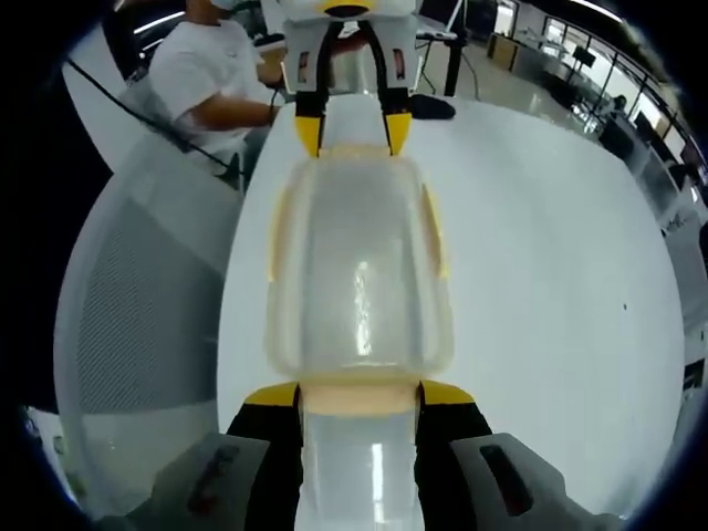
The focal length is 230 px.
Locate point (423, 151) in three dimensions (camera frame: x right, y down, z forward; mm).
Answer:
(97, -181, 306)

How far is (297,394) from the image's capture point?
0.302 ft

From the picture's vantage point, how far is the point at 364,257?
0.610 ft

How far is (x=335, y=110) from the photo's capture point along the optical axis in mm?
369

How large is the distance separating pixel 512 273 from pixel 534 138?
1.215 feet

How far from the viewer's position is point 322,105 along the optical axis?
150mm

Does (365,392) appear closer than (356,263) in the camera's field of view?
Yes

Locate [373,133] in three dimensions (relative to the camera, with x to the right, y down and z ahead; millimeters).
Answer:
(25, -224, 328)

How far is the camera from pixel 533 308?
20.8cm

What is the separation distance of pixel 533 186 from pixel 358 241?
31.1cm

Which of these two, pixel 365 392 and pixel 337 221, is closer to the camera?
pixel 365 392

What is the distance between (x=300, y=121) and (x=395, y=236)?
0.413 ft

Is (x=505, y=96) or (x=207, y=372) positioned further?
(x=505, y=96)

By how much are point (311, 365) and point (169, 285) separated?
185 millimetres

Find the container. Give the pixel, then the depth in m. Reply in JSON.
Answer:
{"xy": [361, 277], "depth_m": 0.181}

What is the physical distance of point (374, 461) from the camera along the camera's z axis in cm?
16.5

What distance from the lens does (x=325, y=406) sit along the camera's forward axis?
108mm

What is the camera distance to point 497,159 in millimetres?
299

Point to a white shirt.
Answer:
(210, 73)

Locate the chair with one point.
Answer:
(134, 311)
